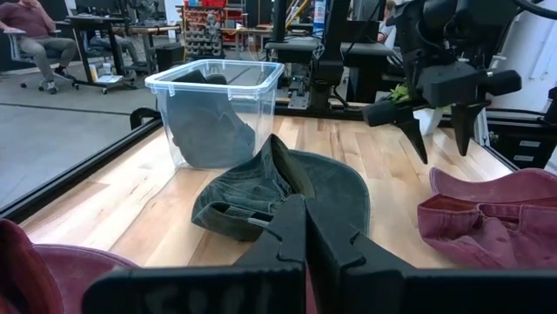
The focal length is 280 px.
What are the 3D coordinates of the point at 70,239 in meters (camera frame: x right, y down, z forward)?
(-0.226, 0.085, 0.299)

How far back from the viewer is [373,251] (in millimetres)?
65

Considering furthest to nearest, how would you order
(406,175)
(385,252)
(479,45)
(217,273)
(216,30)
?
(216,30) > (406,175) > (479,45) > (385,252) > (217,273)

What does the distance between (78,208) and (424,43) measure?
1.536ft

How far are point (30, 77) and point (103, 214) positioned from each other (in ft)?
16.036

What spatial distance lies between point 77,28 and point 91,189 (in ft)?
13.984

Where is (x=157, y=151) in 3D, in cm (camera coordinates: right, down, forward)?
(-20.0, -1.4, 45.7)

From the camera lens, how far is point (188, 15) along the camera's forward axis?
11.147 feet

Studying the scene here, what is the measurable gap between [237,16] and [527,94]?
10.829 feet

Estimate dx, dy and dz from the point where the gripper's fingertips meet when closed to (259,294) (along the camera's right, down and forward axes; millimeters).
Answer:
(-13, -2, -73)

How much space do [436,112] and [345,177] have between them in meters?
0.362

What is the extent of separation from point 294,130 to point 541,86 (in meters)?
3.272

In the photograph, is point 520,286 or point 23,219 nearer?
point 520,286

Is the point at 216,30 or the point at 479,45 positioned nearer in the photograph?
the point at 479,45

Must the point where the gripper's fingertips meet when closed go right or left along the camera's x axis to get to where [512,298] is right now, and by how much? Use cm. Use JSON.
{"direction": "right", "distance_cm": 2.1}

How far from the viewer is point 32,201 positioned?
34.6 cm

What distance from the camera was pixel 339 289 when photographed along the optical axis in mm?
63

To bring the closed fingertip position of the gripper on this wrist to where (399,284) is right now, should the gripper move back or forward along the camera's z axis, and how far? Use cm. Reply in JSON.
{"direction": "back", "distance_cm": 7.1}

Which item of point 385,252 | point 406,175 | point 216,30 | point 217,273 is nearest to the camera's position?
point 217,273

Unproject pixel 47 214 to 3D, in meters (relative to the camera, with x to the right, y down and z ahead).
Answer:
(-0.279, 0.064, 0.333)

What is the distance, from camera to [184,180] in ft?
1.273

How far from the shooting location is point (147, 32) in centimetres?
361.8

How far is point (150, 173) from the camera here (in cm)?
40.6

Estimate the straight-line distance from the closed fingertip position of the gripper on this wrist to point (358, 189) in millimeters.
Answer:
269

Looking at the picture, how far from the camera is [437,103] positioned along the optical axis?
1.081 feet

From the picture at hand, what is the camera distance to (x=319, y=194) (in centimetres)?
36.2

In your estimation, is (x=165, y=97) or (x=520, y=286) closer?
(x=520, y=286)
